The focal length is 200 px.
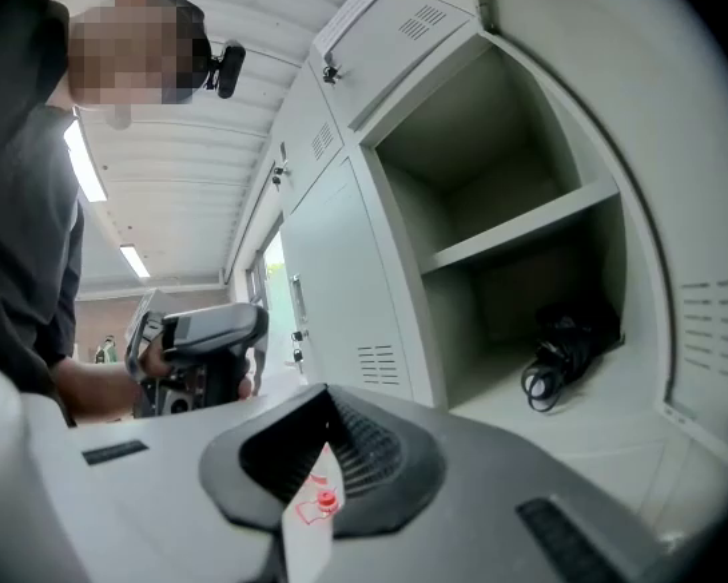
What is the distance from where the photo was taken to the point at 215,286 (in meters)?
4.018

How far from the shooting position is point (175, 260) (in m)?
2.954

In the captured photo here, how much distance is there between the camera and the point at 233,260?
11.408 ft

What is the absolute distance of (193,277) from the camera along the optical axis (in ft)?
12.113

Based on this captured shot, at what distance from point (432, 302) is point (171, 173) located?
8.835 feet

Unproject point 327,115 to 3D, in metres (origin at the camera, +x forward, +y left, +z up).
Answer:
(0.339, 0.065, 0.370)

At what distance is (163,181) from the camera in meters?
1.407

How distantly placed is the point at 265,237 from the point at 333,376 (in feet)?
10.147

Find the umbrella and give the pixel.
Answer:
[565,349]

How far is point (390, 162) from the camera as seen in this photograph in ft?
1.228

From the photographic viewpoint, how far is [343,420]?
0.088m

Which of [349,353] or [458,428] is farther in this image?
[349,353]

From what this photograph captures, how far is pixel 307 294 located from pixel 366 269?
168mm

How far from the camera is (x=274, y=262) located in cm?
276.0

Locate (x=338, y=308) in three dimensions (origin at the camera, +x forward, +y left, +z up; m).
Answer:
(0.354, 0.045, -0.030)

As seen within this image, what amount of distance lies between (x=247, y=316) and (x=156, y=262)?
4.741 m

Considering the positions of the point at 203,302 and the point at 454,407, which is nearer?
the point at 454,407

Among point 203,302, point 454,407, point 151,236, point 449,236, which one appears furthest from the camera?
point 203,302
